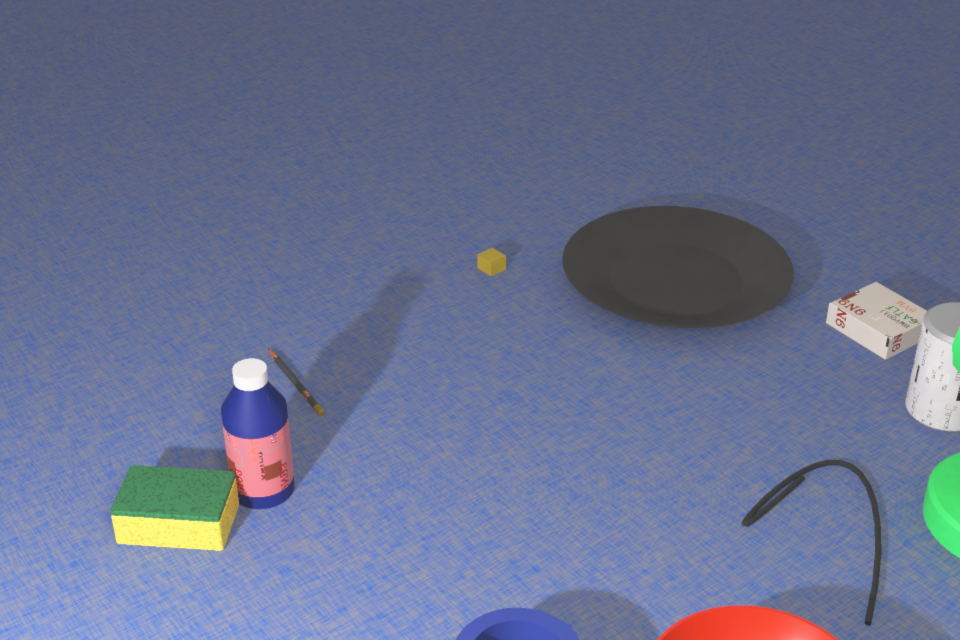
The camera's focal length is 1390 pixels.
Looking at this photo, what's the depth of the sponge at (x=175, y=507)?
4.0 feet

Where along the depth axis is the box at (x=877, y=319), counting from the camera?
4.9 feet

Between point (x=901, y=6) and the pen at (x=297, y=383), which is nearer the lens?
the pen at (x=297, y=383)

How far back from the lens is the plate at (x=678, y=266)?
5.3 feet

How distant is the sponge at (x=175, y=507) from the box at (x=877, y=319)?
2.5 feet

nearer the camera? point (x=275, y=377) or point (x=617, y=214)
point (x=275, y=377)

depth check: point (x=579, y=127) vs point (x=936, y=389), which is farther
point (x=579, y=127)

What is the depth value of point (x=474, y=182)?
5.9 feet

